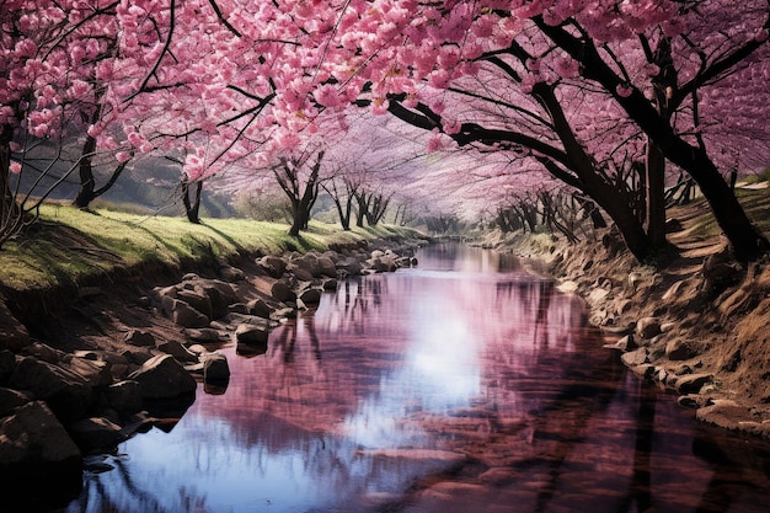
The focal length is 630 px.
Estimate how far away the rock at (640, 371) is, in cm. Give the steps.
Edges: (629, 369), (655, 369)
Real size ≈ 36.4 cm
Size in the image = 655 − 629 = 26 px
Depth = focal length × real size / size in the image = 630 × 36.4 / 26 = 882.0 cm
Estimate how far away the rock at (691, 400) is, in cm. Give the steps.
Edges: (677, 401), (705, 401)
Real size ≈ 34.3 cm
Size in the image = 705 − 677 = 28 px
Depth = focal length × real size / size in the image = 630 × 34.3 / 28 = 771.8 cm
